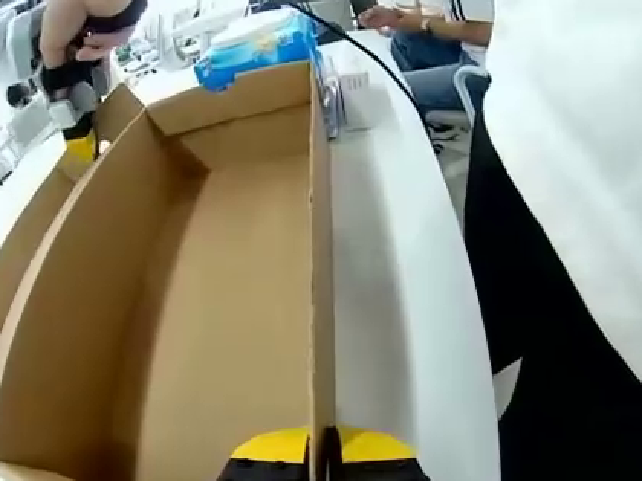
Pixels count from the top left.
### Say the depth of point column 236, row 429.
146 millimetres

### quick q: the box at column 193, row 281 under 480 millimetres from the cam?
Yep

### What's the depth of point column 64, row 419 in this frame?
118 millimetres

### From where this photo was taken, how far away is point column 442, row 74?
922 millimetres

